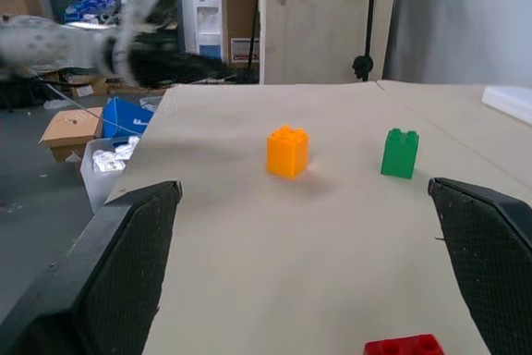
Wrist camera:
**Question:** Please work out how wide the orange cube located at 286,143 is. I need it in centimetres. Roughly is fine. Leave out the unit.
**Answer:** 4

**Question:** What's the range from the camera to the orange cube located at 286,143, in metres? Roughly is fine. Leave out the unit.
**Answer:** 0.34

